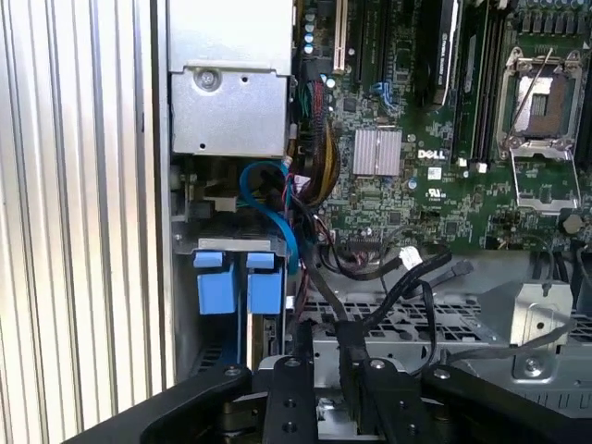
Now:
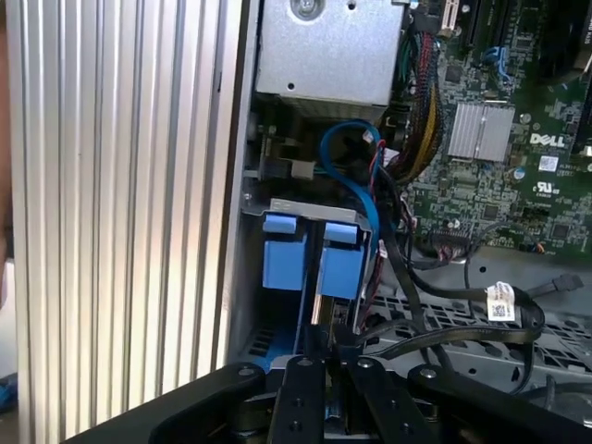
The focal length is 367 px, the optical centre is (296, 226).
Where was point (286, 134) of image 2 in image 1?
[206, 178]
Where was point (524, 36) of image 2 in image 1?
[402, 71]
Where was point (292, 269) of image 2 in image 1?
[224, 296]
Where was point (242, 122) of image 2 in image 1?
[164, 179]
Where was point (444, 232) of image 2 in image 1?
[359, 240]
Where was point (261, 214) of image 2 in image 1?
[191, 252]
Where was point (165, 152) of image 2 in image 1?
[95, 192]
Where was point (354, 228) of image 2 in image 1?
[271, 255]
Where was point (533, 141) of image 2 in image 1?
[420, 156]
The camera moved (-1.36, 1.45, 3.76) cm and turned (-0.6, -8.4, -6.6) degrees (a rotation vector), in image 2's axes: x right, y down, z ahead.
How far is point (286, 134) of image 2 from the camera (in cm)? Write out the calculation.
Match in image 1: (206, 178)
Lens distortion: small
With the camera's turn undone = (206, 178) rotated by (0.6, 8.4, 6.6) degrees = (267, 168)
Shift in y = 168 − 134 = 34 px
Pixels from centre = 168 − 226 = -58 px
Depth = (focal length × move down − pixels from centre × move ahead) / shift = (367 × 1.45 − (-58) × 3.76) / 34 = (532.15 − (-218.08)) / 34 = 750.23 / 34 = 22.1 cm
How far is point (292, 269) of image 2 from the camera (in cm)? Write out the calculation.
Match in image 1: (224, 296)
Lens distortion: small
With the camera's turn undone = (224, 296) rotated by (0.6, 8.4, 6.6) degrees = (272, 285)
Shift in x = 272 − 292 = -20 px
Pixels from centre = 272 − 296 = -24 px
Depth = (focal length × move right − pixels from centre × move ahead) / shift = (367 × (-1.36) − (-24) × 3.76) / (-20) = (-499.12 − (-90.24)) / (-20) = -408.88 / (-20) = 20.4 cm
